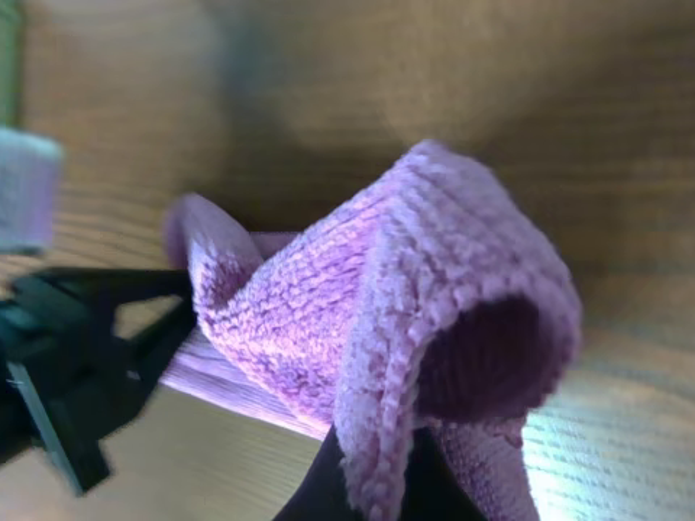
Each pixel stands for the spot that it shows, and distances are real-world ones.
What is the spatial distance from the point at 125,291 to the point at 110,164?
0.144 metres

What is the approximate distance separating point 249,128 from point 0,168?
11.5 centimetres

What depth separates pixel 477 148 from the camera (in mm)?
181

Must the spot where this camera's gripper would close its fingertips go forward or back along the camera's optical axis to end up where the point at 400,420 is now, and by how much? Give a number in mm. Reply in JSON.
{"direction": "back", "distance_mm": 22}

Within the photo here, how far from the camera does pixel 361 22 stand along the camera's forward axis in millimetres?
207

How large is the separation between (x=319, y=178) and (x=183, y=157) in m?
0.100

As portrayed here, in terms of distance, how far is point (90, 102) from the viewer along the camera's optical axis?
0.327 metres

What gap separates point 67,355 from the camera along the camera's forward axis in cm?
17.0

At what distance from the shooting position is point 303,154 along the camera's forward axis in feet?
0.748

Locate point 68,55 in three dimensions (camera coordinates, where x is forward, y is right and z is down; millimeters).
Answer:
(340, -197, -145)

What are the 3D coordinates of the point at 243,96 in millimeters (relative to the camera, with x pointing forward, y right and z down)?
(248, -54, -86)

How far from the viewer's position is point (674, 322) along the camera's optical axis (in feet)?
0.482

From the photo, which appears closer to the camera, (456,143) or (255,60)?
(456,143)

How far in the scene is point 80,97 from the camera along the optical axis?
13.16 inches

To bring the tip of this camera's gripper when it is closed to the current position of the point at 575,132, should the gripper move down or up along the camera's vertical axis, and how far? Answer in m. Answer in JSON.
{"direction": "up", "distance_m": 0.080}

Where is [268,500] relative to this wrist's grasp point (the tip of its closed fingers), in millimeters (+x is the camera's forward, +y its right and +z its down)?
(156, -46, 93)

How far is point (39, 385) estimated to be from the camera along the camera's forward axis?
0.523 ft

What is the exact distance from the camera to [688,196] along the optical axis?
5.65 inches

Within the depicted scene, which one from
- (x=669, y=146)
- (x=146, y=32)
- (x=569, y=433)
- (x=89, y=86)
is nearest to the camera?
(x=669, y=146)

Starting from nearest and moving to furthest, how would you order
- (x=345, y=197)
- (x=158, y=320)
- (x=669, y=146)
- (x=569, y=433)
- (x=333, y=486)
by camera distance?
(x=333, y=486)
(x=669, y=146)
(x=569, y=433)
(x=345, y=197)
(x=158, y=320)

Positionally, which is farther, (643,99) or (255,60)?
(255,60)

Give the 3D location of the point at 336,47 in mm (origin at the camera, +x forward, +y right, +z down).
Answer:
(215, -5, -98)

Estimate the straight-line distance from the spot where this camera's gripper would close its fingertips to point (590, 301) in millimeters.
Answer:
106

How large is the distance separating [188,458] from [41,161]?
194mm

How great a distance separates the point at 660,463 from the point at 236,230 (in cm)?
20.1

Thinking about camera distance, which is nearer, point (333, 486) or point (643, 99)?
point (333, 486)

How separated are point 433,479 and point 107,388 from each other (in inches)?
6.62
